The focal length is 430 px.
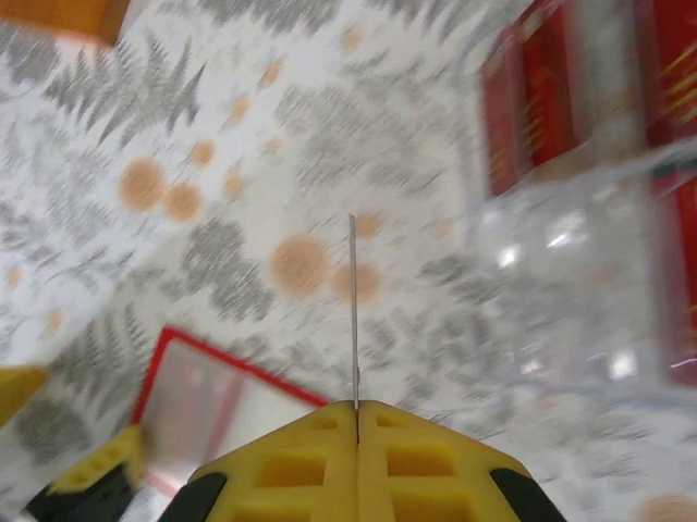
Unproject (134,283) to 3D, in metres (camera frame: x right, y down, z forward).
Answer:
(-0.166, 0.017, 0.323)

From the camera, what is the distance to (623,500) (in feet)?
0.754

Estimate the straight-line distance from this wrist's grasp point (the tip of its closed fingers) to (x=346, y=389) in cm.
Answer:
18.7

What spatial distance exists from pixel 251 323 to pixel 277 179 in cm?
10.2

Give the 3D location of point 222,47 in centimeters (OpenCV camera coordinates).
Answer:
(-9.8, -16.3, 32.1)

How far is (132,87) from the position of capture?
0.340 metres

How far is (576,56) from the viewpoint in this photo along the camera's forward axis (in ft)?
0.642

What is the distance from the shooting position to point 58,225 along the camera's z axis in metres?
0.347

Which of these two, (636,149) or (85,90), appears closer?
(636,149)

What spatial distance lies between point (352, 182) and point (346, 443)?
0.754 feet

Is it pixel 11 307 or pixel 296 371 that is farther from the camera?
pixel 11 307

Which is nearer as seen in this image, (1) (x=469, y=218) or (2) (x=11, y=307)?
(1) (x=469, y=218)

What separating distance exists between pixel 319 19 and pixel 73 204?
24.5 centimetres

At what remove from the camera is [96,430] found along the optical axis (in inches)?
12.59

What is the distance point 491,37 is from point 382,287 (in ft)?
0.575

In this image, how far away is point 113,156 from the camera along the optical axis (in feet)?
1.111

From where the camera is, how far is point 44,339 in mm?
340

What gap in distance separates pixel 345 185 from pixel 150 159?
0.527ft

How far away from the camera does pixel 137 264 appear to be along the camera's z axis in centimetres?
32.3

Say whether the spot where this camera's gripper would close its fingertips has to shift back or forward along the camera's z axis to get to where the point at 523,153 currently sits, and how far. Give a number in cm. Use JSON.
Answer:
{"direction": "forward", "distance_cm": 12.3}

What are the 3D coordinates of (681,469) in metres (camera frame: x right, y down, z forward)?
(0.176, 0.111, 0.225)

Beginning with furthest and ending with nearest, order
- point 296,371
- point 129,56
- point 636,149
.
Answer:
point 129,56, point 296,371, point 636,149

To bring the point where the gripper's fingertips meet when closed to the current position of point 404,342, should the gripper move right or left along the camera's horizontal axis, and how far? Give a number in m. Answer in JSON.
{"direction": "right", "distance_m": 0.032}

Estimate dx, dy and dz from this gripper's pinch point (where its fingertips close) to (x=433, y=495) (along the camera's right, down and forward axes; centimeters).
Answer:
(1.0, -0.3, -3.5)

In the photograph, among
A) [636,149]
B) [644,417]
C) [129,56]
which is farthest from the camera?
[129,56]

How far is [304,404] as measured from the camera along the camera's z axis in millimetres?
279

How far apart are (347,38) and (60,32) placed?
0.243 meters
